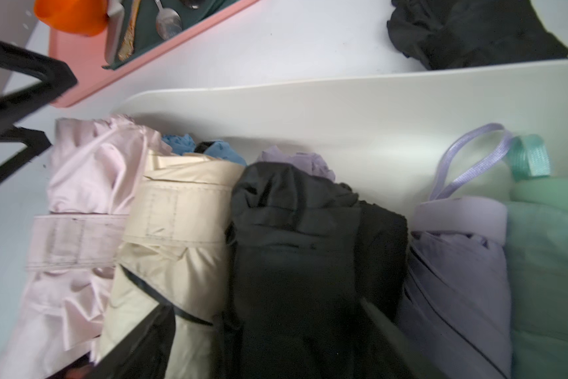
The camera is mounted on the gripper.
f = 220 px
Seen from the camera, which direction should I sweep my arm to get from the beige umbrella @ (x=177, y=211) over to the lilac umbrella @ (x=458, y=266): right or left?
right
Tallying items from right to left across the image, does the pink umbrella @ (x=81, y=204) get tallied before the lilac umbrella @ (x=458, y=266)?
no
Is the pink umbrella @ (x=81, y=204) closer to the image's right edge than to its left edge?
no
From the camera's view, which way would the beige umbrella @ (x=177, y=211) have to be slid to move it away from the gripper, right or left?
left
